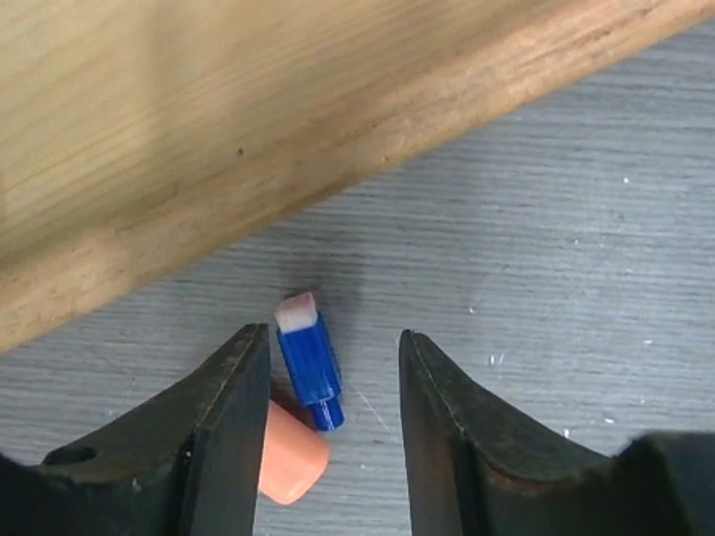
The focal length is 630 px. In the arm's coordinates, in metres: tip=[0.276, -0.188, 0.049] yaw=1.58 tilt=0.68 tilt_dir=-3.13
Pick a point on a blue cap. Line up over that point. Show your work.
Blue cap: at (305, 347)
Spot straight below the gripper: (331, 302)
Offset right in the picture: about -0.007 m
Offset up in the picture: about -0.011 m
Picture right, in the arm's axes = (cos(yaw), sin(yaw)) = (cos(1.58), sin(1.58)) = (-0.009, 1.000)
Picture up, in the arm's axes = (-sin(yaw), cos(yaw)) = (-1.000, -0.009)
Move = offset right * picture right + offset up * picture up = -0.007 * (-0.009, 1.000) + (-0.011) * (-1.000, -0.009) = (0.011, -0.007) m
Target = tip + move = (0.276, -0.188) + (0.011, -0.007) = (0.287, -0.195) m
Distance to move = sqrt(0.011^2 + (-0.007)^2) = 0.013 m
Lined up to begin with (within 0.02 m)? 0.013 < 0.02, so yes
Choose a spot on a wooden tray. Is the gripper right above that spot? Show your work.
Wooden tray: at (102, 80)
Spot straight below the gripper: (331, 302)
Offset right in the picture: about -0.061 m
Offset up in the picture: about 0.062 m
Picture right, in the arm's axes = (cos(yaw), sin(yaw)) = (cos(1.58), sin(1.58)) = (-0.009, 1.000)
Picture up, in the arm's axes = (-sin(yaw), cos(yaw)) = (-1.000, -0.009)
Move = offset right * picture right + offset up * picture up = -0.061 * (-0.009, 1.000) + 0.062 * (-1.000, -0.009) = (-0.061, -0.062) m
Target = tip + move = (0.276, -0.188) + (-0.061, -0.062) = (0.215, -0.250) m
Distance to move = sqrt((-0.061)^2 + (-0.062)^2) = 0.087 m
Lined up (within 0.02 m)? 0.087 >= 0.02, so no
